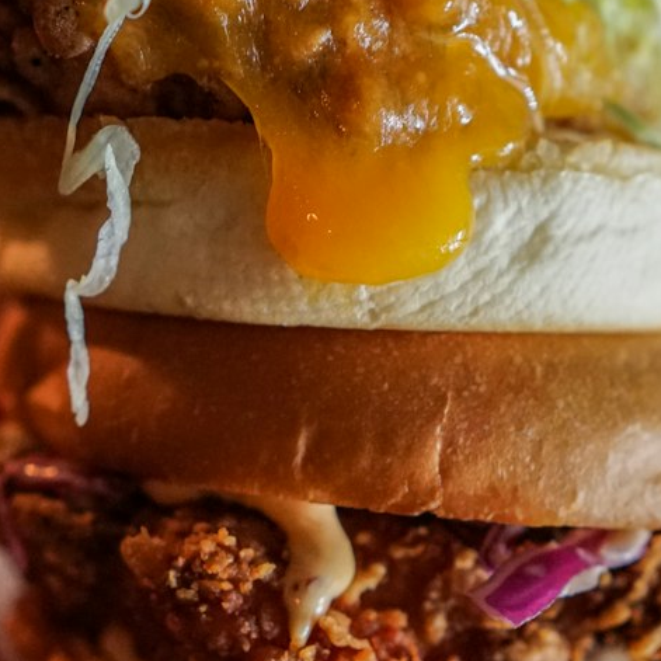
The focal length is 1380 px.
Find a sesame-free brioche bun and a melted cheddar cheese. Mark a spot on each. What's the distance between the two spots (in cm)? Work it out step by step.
Sesame-free brioche bun: at (393, 414), depth ≈ 17.8 cm
Melted cheddar cheese: at (372, 82), depth ≈ 17.3 cm
Difference in the image plane ≈ 4.2 cm
Depth difference = 17.8 − 17.3 = 0.5 cm
Distance = √(difference in the image plane² + depth difference²) = √(4.2² + 0.5²) = 4.2 cm
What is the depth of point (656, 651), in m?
0.20
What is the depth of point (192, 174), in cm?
18.2
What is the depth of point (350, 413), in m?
0.18
